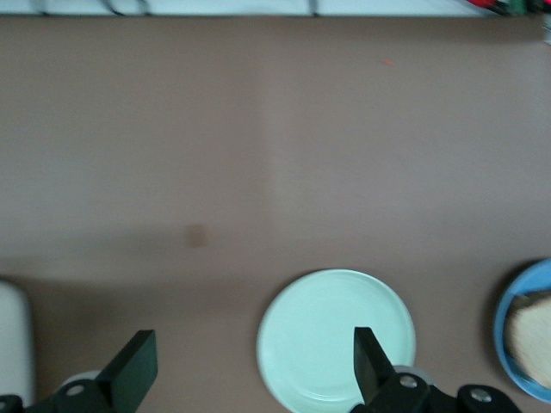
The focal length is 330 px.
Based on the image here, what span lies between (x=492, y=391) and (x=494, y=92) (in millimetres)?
483

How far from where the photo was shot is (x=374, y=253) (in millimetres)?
449

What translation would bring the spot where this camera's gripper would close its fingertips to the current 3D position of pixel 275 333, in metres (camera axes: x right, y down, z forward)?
(0.006, 0.096, 0.264)

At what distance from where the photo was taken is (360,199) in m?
0.447

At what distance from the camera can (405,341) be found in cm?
43.9

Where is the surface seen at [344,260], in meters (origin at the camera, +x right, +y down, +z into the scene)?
(0.089, 0.067, 0.447)

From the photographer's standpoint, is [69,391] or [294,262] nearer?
[69,391]

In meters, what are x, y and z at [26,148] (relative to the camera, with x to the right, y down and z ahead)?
(-0.319, -0.078, 0.418)

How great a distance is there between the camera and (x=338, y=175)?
1.458 ft

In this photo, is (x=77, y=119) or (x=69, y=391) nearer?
(x=69, y=391)

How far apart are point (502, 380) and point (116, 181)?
59.1cm

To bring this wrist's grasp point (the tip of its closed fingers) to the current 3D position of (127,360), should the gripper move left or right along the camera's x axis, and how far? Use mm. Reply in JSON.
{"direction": "left", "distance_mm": 45}

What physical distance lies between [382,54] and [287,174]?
0.680ft

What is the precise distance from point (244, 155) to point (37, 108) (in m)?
0.268

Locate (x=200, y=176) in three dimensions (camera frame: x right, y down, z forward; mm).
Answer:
(-101, -43, 433)

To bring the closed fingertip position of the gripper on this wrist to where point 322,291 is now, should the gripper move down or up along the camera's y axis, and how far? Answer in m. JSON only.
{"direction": "down", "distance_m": 0.044}

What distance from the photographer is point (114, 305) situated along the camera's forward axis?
429 millimetres

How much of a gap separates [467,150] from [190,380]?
0.486 meters

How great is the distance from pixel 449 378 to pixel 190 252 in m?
0.395

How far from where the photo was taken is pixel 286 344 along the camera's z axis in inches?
17.10

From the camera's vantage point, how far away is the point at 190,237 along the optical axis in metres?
0.434

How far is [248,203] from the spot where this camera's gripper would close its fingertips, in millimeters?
284

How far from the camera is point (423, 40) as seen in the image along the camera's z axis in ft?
1.473

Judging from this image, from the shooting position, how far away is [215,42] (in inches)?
17.00
